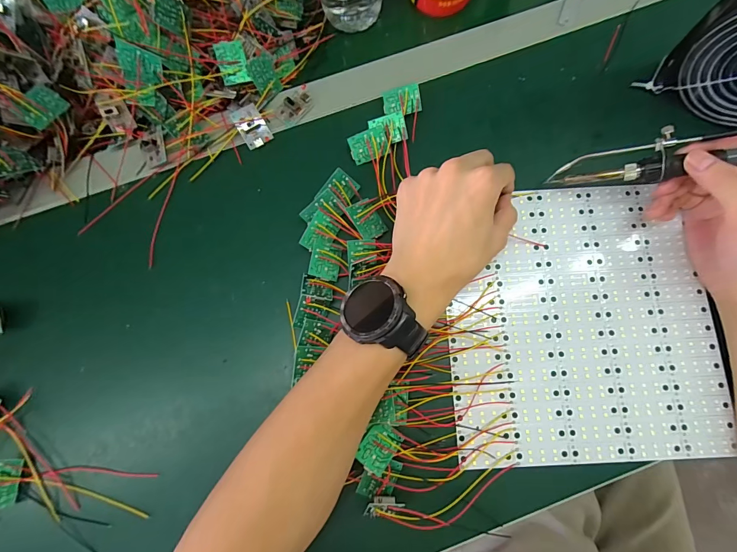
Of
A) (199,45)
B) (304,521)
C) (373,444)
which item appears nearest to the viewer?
(304,521)

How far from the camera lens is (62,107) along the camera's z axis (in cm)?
34.1

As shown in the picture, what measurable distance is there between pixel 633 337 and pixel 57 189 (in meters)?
0.545

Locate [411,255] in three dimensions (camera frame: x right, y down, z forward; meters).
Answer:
(0.032, -0.015, 0.265)

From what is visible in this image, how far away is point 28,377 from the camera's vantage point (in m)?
0.310

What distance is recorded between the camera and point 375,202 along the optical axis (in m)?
0.329

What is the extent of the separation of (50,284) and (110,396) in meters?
0.115

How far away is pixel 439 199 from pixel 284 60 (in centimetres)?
24.3

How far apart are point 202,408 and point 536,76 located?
17.56 inches

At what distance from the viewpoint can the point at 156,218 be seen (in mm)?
343

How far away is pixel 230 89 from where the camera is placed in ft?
1.159

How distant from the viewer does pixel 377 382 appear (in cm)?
23.9

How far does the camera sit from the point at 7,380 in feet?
1.004

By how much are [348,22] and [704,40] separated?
32.6 centimetres

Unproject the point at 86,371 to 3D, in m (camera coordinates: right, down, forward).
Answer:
(-0.243, 0.083, 0.314)

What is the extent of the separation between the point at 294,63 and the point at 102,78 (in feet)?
0.574

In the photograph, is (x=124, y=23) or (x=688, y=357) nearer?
(x=688, y=357)

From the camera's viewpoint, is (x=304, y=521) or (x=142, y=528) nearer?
(x=304, y=521)

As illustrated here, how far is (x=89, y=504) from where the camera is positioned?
0.951 feet

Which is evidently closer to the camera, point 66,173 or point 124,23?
point 124,23

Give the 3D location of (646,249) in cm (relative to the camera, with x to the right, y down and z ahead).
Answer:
(25.2, -2.4, 31.5)

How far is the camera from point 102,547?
0.925ft

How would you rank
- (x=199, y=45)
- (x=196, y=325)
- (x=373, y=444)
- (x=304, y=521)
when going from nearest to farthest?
(x=304, y=521) < (x=373, y=444) < (x=196, y=325) < (x=199, y=45)
